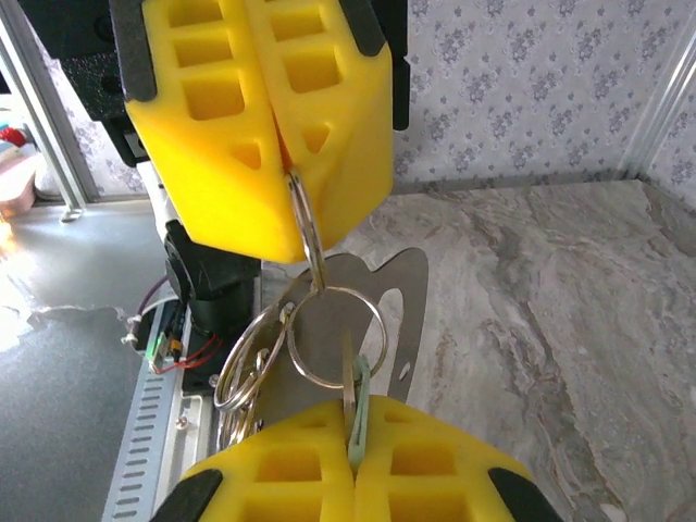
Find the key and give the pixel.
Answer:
(360,392)

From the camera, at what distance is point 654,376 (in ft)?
1.507

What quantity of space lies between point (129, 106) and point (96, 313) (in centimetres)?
52.5

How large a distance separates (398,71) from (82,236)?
645 millimetres

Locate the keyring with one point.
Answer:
[336, 331]

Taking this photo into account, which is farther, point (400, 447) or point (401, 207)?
point (401, 207)

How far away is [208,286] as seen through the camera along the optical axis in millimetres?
407

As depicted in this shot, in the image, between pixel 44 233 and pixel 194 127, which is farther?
pixel 44 233

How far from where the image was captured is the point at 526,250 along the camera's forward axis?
2.050 ft

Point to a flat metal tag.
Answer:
(409, 310)

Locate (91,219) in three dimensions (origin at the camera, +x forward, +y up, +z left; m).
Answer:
(0.664, 0.067, 0.406)

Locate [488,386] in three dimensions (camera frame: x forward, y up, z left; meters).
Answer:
(0.448, -0.132, -0.147)

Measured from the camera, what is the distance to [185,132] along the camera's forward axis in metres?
0.073

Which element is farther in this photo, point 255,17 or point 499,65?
point 499,65

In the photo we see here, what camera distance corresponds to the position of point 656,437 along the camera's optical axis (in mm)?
406

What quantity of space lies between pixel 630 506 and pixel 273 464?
1.380 feet

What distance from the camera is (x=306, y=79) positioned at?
83mm

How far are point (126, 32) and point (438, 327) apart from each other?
0.469m

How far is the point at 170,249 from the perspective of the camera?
41.0 centimetres

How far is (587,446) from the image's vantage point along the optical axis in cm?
39.8
